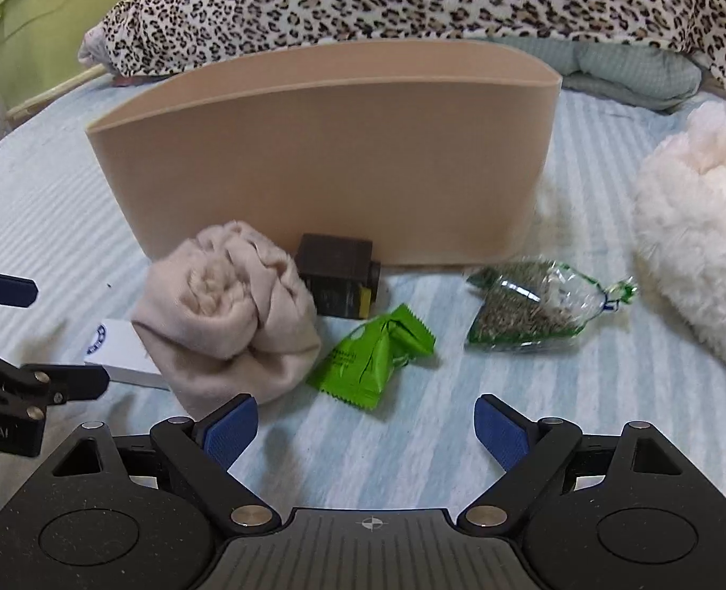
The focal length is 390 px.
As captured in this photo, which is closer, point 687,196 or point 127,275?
point 687,196

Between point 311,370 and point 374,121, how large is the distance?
0.12 metres

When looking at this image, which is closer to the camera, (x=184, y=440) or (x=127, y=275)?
(x=184, y=440)

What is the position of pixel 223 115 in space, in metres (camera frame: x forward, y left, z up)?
(0.172, 0.068, 0.087)

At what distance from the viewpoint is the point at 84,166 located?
42.4 cm

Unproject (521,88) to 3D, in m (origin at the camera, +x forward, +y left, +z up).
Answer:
(0.154, -0.071, 0.095)

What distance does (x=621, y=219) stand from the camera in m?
0.27

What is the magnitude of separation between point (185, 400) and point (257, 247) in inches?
2.82

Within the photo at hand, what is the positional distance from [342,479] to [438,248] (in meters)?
0.14

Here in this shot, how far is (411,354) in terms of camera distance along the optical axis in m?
0.19

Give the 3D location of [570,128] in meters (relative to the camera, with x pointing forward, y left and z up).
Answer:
(0.407, -0.251, 0.205)

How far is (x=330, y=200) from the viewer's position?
0.21 metres

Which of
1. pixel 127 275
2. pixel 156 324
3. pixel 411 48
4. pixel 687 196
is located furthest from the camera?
pixel 411 48

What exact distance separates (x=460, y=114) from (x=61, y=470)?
19.4cm

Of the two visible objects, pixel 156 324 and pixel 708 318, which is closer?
pixel 156 324

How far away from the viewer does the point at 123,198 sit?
0.727 ft

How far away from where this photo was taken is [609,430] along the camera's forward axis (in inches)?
6.05

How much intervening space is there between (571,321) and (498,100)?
11.1 centimetres

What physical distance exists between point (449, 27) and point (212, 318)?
0.63 meters

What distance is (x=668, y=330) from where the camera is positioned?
0.19 m

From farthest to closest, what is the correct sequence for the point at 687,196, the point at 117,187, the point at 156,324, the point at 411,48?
the point at 411,48, the point at 117,187, the point at 687,196, the point at 156,324

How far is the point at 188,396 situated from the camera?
148mm

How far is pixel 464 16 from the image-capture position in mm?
510
